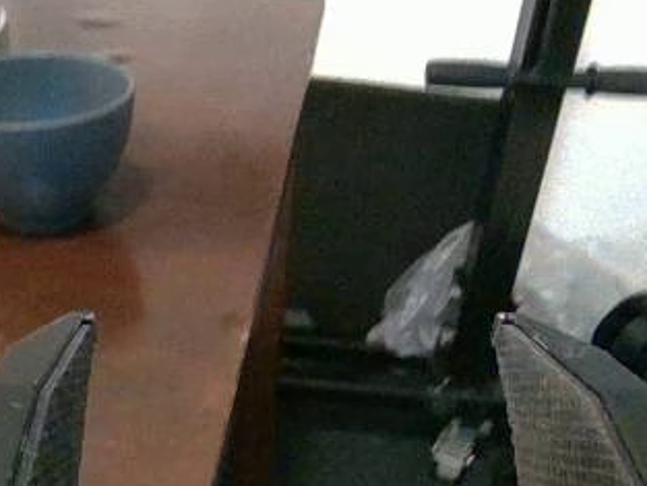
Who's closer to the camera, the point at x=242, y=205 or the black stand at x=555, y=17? the point at x=242, y=205
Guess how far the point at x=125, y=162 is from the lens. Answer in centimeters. about 44.7 cm
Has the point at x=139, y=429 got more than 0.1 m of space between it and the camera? yep
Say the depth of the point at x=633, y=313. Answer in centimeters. about 99.8 cm
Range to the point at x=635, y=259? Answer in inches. about 47.8 in
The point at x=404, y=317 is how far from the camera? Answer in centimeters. about 113.6 cm
